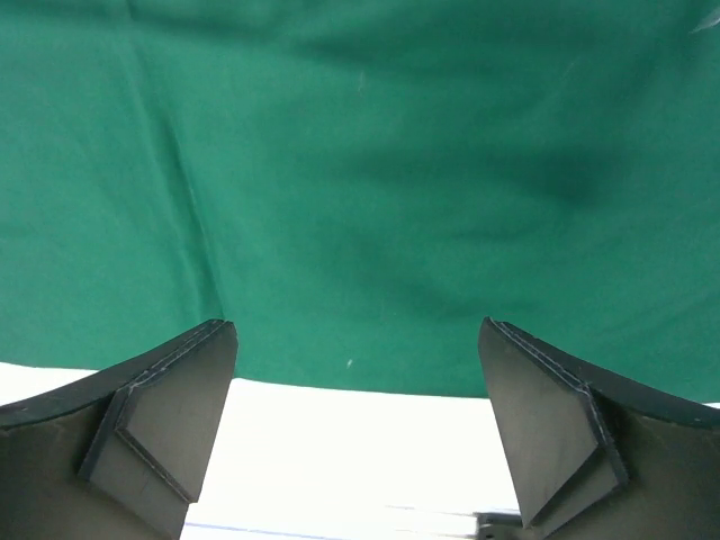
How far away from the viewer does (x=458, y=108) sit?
0.644 ft

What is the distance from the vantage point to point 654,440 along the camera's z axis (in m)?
0.062

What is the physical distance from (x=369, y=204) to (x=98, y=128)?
140 millimetres

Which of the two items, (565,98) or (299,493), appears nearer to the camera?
(565,98)

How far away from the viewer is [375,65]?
192mm

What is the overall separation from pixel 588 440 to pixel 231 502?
35.3 cm

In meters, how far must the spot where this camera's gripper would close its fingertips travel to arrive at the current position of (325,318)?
0.111

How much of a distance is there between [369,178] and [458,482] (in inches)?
9.09

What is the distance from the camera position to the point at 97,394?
80 mm

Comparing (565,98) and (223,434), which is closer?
(565,98)

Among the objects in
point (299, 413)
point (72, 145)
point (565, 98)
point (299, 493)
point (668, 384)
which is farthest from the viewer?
point (299, 493)

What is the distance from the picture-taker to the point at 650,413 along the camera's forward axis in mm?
68

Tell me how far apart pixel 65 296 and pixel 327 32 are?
0.222 metres

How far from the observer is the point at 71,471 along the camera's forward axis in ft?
0.212

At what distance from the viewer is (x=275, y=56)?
0.195 meters

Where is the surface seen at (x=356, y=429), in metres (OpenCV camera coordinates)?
(-0.001, 0.109, 0.301)

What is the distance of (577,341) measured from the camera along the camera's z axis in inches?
9.70

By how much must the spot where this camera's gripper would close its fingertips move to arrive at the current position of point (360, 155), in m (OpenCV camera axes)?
(0.004, -0.072, 0.062)

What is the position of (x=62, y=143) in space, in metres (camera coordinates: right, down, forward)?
(-0.151, -0.064, 0.224)

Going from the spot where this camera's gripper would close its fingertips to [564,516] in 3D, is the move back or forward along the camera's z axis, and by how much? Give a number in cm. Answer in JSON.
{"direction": "back", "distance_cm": 6.0}

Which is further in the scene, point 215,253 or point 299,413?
point 299,413

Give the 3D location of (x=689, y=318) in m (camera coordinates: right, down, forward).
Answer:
(0.176, 0.027, 0.232)

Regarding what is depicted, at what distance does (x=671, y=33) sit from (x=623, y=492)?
185mm

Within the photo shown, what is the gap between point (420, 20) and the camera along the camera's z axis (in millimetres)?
182

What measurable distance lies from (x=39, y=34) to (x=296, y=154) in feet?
0.417

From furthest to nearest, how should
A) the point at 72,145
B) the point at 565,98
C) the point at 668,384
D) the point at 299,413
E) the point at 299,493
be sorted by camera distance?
the point at 299,493 → the point at 299,413 → the point at 668,384 → the point at 72,145 → the point at 565,98

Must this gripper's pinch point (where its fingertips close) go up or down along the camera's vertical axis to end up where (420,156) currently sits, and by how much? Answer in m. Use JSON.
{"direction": "up", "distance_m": 0.071}
